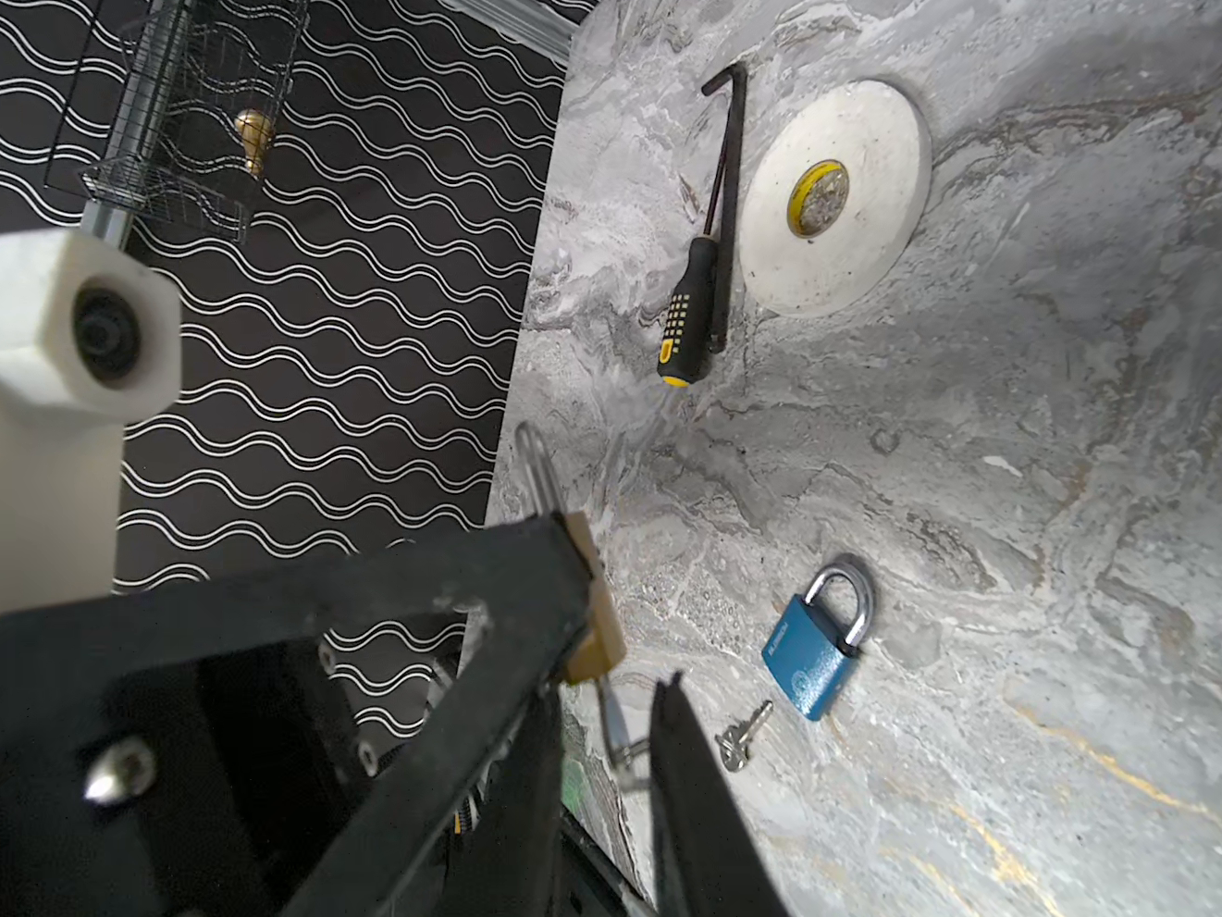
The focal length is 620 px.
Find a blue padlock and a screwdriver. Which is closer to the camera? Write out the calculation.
Blue padlock: at (813, 651), depth: about 27.2 cm
Screwdriver: at (696, 320), depth: about 39.1 cm
Comparison: 27.2 < 39.1
Closer to the camera: blue padlock
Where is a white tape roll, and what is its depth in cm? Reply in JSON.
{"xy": [862, 127], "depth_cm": 31.9}
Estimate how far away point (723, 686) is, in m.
0.33
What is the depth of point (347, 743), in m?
0.12
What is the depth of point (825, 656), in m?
0.27
